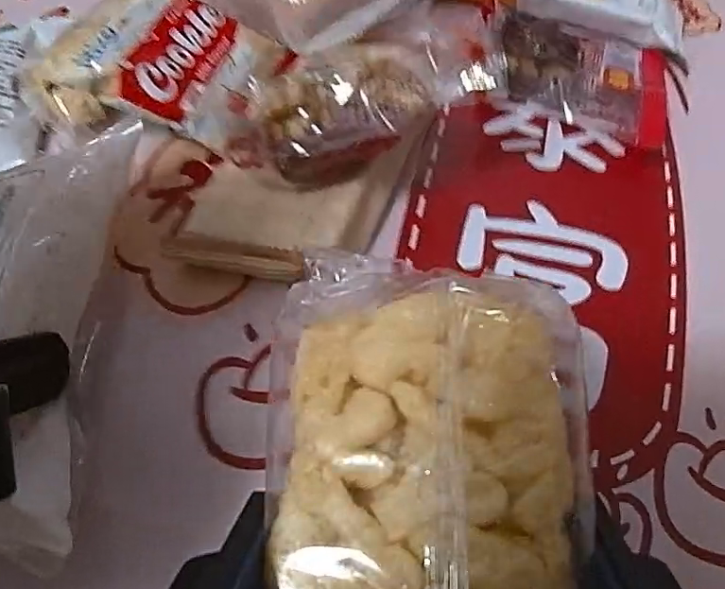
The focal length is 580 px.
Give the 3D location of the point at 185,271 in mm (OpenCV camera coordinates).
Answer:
(-59, -8, 187)

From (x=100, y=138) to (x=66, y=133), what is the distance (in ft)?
0.199

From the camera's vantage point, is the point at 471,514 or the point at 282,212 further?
the point at 282,212

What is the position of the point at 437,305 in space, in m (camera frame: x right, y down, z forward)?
(0.015, 0.002, 0.115)

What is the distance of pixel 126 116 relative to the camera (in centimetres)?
20.4

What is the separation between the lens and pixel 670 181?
0.192 metres

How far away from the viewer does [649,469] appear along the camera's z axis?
0.139 metres

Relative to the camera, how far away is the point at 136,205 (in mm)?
206

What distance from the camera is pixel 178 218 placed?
20.0cm

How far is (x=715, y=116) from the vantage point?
0.695 feet

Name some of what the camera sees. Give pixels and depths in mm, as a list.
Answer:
- red Cookie pack (177, 68): 197 mm
- flat beige pack (282, 222): 174 mm

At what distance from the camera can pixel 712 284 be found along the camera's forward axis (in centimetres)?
16.8

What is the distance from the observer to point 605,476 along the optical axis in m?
0.140

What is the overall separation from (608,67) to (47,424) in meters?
0.241

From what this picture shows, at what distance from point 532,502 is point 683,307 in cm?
10.7

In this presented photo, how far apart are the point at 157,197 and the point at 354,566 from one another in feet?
0.529

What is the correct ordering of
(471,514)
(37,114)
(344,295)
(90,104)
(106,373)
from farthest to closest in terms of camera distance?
(37,114)
(90,104)
(106,373)
(344,295)
(471,514)

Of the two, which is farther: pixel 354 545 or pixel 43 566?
pixel 43 566
